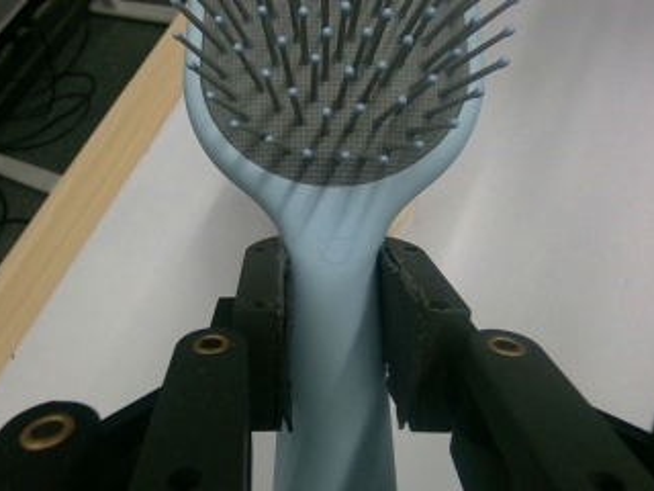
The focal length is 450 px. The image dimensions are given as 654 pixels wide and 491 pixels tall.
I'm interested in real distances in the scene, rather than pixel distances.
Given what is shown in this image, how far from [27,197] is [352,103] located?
1593 mm

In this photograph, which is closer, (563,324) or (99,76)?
(563,324)

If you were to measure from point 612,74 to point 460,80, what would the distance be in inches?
12.26

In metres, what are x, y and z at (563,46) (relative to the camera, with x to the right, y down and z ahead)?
(0.178, -0.151, 0.349)

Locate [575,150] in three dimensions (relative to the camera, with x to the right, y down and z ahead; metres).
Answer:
(0.167, -0.064, 0.312)

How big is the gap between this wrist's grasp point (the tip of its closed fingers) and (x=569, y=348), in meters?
0.207

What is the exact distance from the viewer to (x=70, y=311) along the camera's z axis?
0.330 meters

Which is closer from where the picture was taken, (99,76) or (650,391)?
(650,391)

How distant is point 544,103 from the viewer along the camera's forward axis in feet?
1.088

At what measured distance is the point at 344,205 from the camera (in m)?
0.093

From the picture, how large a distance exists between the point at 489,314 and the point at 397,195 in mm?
207

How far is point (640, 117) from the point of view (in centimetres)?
31.4

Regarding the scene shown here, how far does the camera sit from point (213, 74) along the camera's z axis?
9.0 cm

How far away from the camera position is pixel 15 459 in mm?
49

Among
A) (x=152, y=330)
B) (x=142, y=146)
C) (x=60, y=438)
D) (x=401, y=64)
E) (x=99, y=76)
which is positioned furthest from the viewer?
(x=99, y=76)

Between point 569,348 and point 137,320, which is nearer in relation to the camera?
point 569,348

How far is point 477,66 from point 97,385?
12.37 inches

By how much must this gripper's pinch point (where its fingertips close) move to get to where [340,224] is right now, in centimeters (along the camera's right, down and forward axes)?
(0.2, -1.2, -2.0)

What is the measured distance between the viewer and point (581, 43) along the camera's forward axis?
34.7cm

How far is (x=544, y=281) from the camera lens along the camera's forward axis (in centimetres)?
27.9

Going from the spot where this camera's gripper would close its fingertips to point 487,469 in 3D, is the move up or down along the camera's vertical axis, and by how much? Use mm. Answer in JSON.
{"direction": "down", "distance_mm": 23}

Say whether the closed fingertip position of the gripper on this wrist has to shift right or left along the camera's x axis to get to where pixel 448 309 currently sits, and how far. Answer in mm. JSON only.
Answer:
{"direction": "right", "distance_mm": 19}

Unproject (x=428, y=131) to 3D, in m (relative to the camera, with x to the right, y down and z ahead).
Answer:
(0.020, -0.023, 0.092)

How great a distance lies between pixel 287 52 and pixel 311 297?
4.8cm

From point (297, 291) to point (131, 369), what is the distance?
0.847ft

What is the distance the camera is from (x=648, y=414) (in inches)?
9.53

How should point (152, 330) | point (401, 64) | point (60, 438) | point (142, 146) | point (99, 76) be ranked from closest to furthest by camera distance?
point (60, 438) < point (401, 64) < point (152, 330) < point (142, 146) < point (99, 76)
